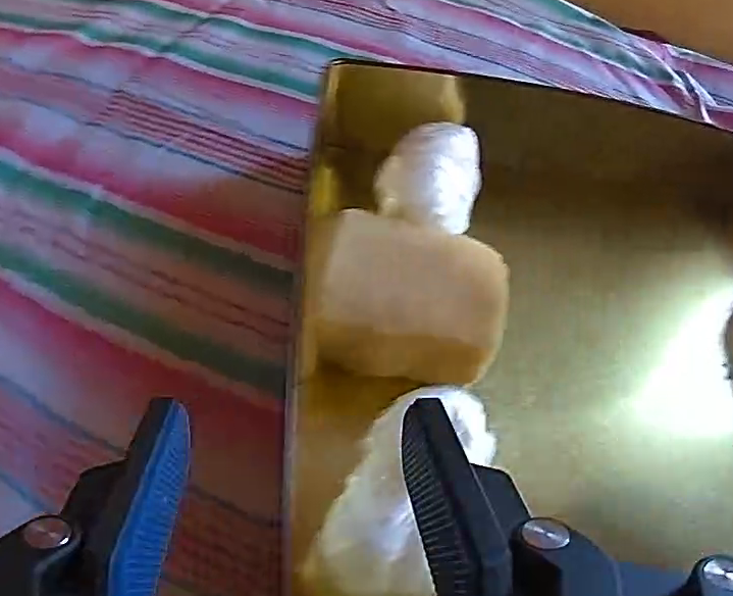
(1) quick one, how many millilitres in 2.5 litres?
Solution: 2.5 litres is 2500 millilitres.
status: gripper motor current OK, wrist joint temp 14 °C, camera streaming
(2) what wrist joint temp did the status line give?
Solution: The wrist joint temp was 14 °C.
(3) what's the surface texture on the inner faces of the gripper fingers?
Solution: They're ridged, with fine parallel grooves.
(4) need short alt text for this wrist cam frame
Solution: Gripper over a gold tray holding a tan block and white wrapped items
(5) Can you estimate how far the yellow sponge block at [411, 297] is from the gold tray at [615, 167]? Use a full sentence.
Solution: From the gold tray at [615, 167] to the yellow sponge block at [411, 297] it is 17.4 centimeters.
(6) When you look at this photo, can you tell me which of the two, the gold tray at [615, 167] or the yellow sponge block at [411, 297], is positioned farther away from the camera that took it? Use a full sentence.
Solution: As for the gold tray at [615, 167] and the yellow sponge block at [411, 297], the farther away is the gold tray.
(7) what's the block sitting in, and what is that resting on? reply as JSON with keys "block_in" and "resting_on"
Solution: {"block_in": "gold tray", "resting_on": "striped cloth"}
